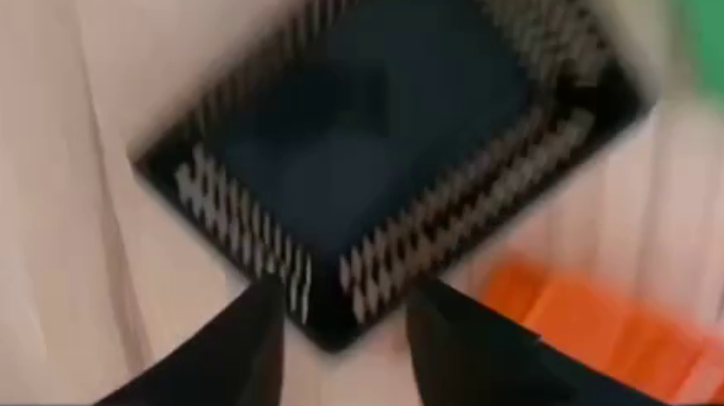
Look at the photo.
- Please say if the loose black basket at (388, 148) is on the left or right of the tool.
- right
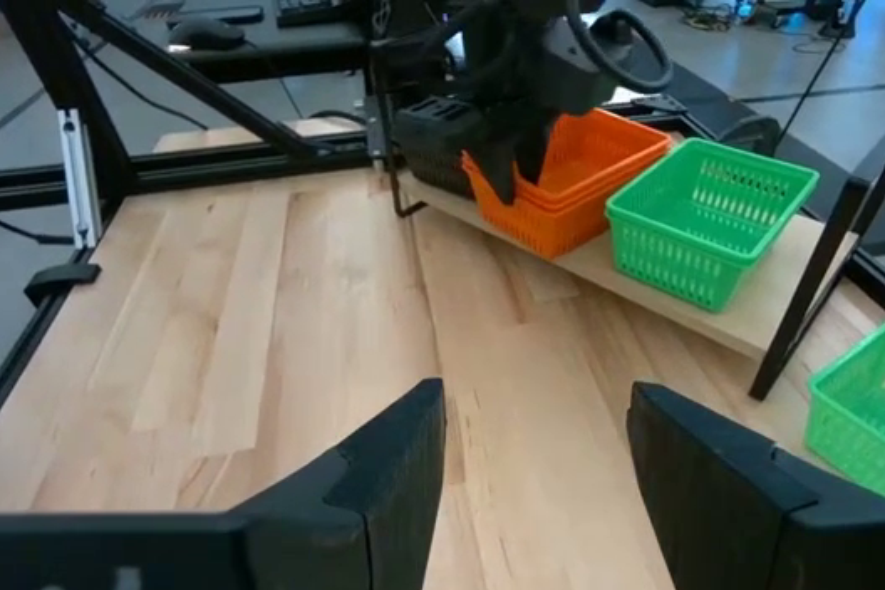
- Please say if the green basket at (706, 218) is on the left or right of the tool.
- right
